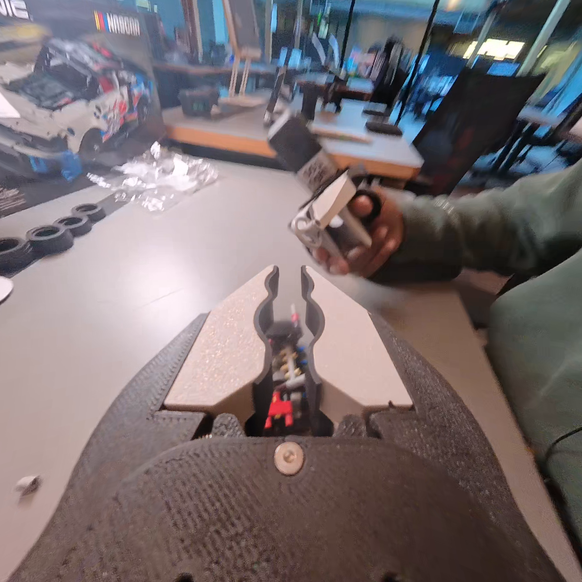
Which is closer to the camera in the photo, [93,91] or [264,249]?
[264,249]

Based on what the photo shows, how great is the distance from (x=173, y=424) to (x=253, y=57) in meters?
1.340

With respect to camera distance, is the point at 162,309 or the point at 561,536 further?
the point at 162,309

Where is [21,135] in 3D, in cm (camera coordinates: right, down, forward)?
(-40.8, -23.6, 37.0)

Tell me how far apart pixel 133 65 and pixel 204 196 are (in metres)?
0.290

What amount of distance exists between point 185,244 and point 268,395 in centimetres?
28.2

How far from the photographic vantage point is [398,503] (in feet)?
0.145

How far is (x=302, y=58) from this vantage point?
393.8 cm

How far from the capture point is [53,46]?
0.373 m

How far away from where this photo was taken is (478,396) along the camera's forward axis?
9.47 inches

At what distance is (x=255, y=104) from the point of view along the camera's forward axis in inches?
40.51

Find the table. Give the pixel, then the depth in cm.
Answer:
(157, 283), 31.2 cm

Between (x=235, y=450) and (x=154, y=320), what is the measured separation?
0.260m

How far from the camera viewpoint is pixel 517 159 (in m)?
3.549

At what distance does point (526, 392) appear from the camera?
22.4 cm

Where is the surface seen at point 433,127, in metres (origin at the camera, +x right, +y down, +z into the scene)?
(0.628, -0.720, 1.077)

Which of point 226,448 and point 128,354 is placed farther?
point 128,354

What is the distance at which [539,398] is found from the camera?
21.1 cm
